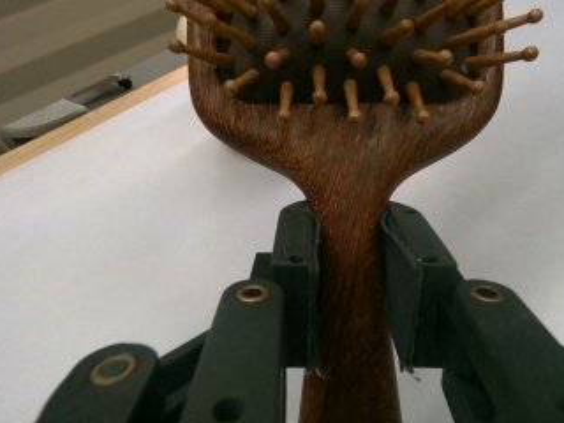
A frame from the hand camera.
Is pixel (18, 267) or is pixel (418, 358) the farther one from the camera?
pixel (18, 267)
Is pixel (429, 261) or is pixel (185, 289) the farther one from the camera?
pixel (185, 289)
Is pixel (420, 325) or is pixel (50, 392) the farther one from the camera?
pixel (50, 392)
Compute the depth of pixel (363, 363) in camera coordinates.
7.9 cm
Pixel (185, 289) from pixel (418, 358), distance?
17.0 cm
